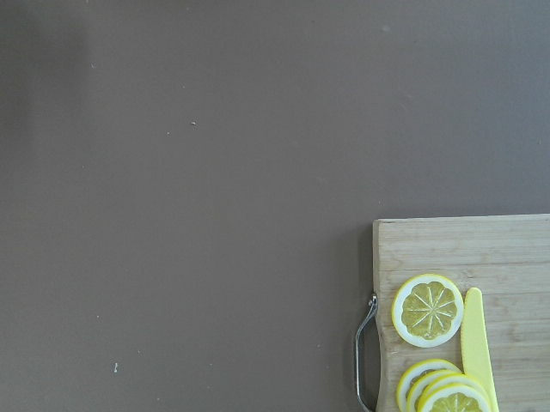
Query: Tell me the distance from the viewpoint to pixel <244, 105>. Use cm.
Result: Approx. 32.8 centimeters
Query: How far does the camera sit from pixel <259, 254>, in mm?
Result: Approx. 331 millimeters
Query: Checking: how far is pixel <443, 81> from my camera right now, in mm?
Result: Approx. 339 millimeters
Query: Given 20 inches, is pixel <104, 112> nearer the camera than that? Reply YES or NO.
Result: YES
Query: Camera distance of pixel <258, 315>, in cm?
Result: Approx. 33.2 centimeters
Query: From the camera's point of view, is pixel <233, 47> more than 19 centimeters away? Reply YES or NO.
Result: YES
